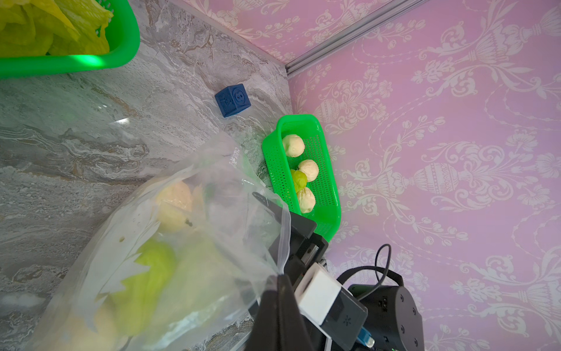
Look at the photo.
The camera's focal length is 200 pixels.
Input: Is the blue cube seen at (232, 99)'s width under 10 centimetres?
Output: Yes.
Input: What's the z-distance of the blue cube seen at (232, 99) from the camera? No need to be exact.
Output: Depth: 45 centimetres.
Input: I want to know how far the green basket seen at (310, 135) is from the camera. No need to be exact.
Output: Around 70 centimetres.
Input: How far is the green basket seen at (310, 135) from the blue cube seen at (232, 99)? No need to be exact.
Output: That's roughly 34 centimetres.
